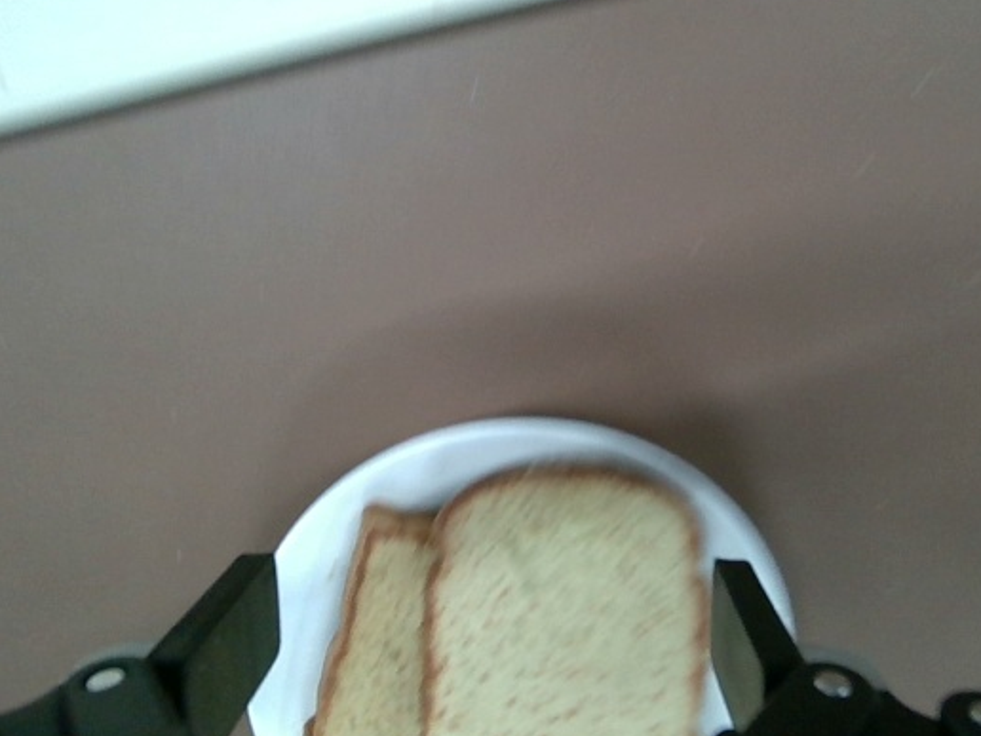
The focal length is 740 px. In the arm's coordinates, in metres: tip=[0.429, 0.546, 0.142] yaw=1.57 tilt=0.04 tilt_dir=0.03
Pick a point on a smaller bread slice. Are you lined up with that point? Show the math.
Smaller bread slice: pixel (381, 647)
Going straight down, the gripper lands at: (518, 419)
Error right in the image: about -0.056 m
Error up in the image: about -0.092 m
Image right, in the arm's axes = (cos(yaw), sin(yaw)) = (cos(1.57), sin(1.57)) = (0.001, 1.000)
Image up, in the arm's axes = (-sin(yaw), cos(yaw)) = (-1.000, 0.001)
Move = error right * image right + error up * image up = -0.056 * (0.001, 1.000) + (-0.092) * (-1.000, 0.001) = (0.092, -0.056) m
Target = tip + move = (0.429, 0.546) + (0.092, -0.056) = (0.521, 0.490) m
Distance to move = sqrt(0.092^2 + (-0.056)^2) = 0.108 m
Lined up (within 0.02 m)? 0.108 >= 0.02, so no
